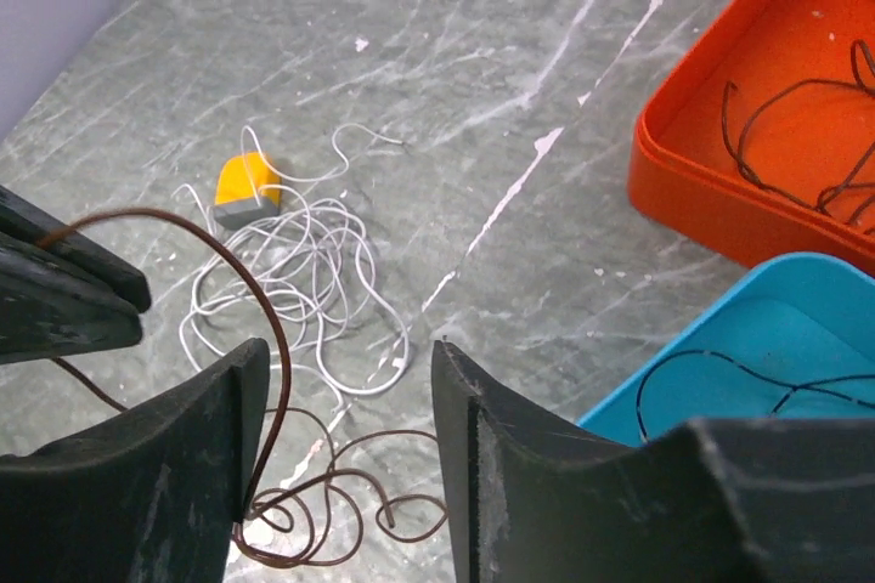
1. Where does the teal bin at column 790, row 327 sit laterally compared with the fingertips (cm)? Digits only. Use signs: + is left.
-20.2
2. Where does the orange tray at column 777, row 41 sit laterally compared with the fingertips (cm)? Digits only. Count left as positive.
-23.4
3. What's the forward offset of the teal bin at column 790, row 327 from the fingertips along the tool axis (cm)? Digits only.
6.2
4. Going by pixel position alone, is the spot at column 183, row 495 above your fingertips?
no
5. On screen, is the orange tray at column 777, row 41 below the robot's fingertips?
no
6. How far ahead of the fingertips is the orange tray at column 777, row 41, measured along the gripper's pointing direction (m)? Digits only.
0.214
